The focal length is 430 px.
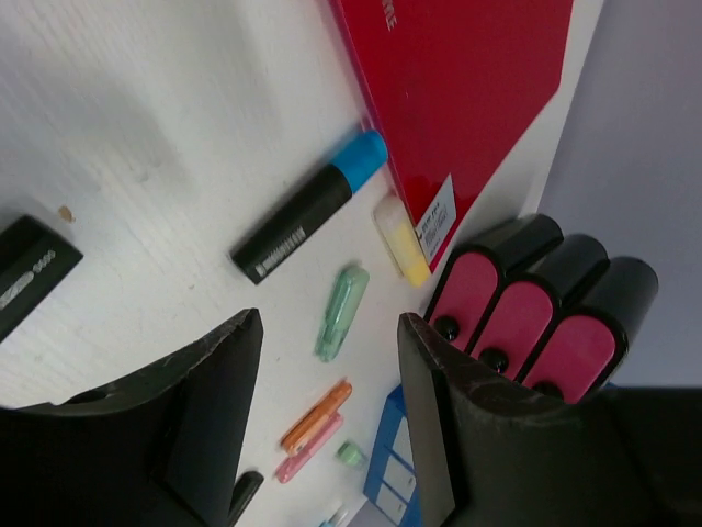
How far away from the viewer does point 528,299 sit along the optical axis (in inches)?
16.35

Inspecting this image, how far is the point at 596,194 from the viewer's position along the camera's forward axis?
58.4 cm

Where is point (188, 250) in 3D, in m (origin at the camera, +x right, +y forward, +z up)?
(-0.071, 0.196, 0.008)

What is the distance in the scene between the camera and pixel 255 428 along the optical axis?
13.21 inches

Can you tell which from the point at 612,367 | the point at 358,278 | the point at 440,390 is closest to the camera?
the point at 440,390

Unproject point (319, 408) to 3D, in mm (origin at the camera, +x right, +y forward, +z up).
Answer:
(-21, 400, -131)

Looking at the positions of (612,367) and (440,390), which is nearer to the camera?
(440,390)

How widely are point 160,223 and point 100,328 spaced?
0.172 ft

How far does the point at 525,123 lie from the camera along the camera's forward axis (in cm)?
42.9

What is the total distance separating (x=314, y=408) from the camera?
403 millimetres

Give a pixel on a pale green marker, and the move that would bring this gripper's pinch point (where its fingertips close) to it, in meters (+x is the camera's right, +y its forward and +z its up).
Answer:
(342, 313), offset (0.005, 0.171, -0.017)

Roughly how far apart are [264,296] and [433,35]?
0.589 ft

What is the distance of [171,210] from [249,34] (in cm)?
7.6

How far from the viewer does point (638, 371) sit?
75.1 cm

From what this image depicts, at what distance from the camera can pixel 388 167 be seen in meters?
0.283

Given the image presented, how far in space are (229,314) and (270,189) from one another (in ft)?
0.247

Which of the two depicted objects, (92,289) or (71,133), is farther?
(92,289)

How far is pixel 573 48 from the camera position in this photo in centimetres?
42.3
